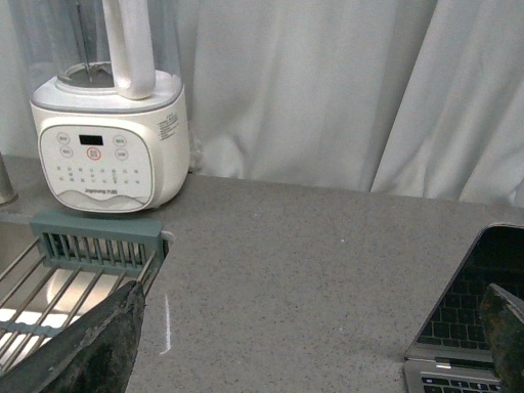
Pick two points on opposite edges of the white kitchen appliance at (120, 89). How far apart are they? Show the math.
Actual size ≈ 20.7 cm
Opposite edges: (31, 105), (179, 79)
Apparent size = √((179 - 31)² + (105 - 79)²) = 150 px
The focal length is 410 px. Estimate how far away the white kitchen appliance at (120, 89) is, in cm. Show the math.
Depth = focal length × actual size / apparent size = 410 × 20.7 / 150 = 56.6 cm
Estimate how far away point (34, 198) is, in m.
0.656
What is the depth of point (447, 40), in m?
0.590
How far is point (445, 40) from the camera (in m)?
0.589
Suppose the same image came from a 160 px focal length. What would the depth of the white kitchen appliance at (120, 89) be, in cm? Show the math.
Depth = focal length × actual size / apparent size = 160 × 20.7 / 150 = 22.1 cm
